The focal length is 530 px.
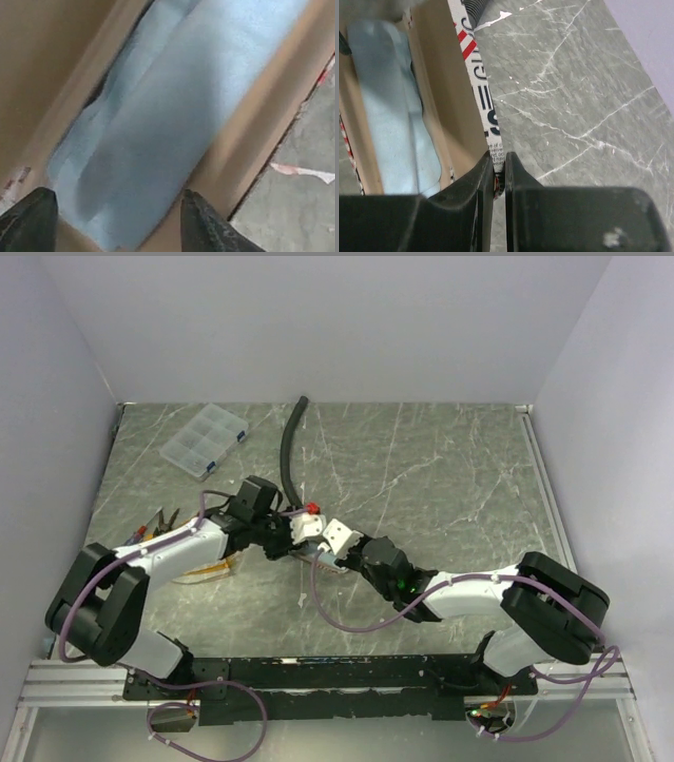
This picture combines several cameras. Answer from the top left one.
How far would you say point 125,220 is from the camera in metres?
0.162

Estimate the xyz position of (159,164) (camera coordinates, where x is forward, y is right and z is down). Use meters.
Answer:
(0.158, -0.003, 0.011)

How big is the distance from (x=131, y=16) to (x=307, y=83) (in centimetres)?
5.5

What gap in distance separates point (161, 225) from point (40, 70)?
0.061m

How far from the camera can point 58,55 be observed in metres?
0.140

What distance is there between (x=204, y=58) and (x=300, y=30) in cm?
2.8

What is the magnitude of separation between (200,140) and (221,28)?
0.033m

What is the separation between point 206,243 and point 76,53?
0.233 ft

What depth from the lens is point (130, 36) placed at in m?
0.160

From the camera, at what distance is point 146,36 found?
0.521ft

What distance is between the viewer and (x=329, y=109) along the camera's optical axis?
0.188 m

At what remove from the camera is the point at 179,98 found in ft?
0.509

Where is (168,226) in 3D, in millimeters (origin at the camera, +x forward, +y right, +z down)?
(162, 0, 31)

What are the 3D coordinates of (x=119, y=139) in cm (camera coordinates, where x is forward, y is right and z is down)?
(15.8, -1.4, 0.4)

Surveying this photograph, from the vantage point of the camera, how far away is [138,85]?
156 mm

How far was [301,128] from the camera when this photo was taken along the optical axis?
0.190m

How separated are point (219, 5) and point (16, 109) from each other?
6.3 cm

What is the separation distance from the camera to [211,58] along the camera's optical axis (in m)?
0.153
